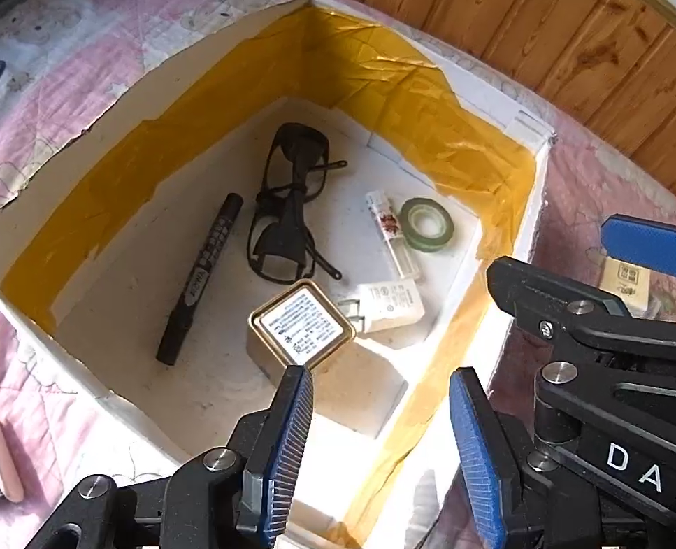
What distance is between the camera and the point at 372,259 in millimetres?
325

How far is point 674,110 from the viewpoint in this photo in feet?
1.40

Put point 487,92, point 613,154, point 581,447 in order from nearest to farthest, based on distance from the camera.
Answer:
point 581,447 → point 487,92 → point 613,154

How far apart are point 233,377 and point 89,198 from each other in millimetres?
139

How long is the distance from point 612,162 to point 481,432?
0.56 meters

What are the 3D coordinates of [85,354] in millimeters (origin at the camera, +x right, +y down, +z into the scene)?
(-163, 51, 240)

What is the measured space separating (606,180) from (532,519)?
20.97 inches

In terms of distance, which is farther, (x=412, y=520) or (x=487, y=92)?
(x=487, y=92)

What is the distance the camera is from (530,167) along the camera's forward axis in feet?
0.94

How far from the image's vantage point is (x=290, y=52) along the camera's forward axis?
12.77 inches

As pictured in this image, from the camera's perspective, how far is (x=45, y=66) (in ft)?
1.11

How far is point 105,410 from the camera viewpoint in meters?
0.13

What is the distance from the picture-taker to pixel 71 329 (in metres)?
0.24

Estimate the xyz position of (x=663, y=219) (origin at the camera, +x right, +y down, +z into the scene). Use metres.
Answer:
(0.455, -0.077, 0.476)

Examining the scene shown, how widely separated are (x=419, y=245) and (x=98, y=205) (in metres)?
0.23

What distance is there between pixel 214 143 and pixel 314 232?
0.10 m

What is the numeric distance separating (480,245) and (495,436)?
266mm

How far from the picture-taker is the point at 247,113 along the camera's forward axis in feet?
1.09

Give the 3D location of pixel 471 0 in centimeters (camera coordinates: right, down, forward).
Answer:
(16.3, -35.0, 45.0)

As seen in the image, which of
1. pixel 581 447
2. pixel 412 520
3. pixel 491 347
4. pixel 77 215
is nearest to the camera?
pixel 581 447

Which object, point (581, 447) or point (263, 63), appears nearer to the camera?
point (581, 447)

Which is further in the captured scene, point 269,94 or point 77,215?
point 269,94

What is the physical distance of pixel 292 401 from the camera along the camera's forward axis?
0.10 metres
